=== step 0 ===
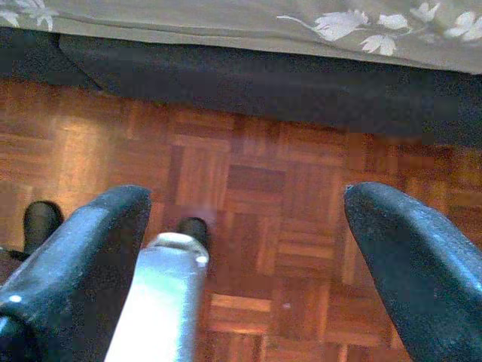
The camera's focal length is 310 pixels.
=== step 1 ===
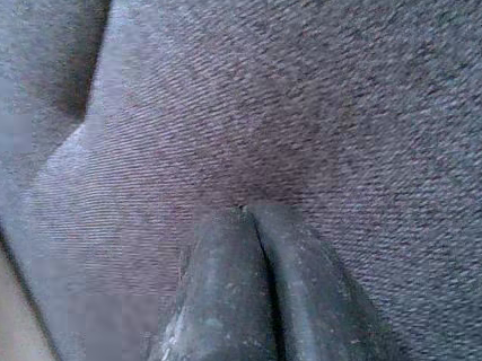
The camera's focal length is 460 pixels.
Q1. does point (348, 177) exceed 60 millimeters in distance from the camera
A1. yes

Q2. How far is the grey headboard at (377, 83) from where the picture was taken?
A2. 80 millimeters

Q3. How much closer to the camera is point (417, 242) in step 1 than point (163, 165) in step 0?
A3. 597 millimeters

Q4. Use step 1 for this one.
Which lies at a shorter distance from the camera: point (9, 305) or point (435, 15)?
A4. point (435, 15)

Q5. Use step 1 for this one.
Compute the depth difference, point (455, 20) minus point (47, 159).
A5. -143 millimeters

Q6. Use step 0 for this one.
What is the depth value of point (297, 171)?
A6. 696 millimeters

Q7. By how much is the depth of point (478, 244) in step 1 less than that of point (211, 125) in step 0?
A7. 615 millimeters

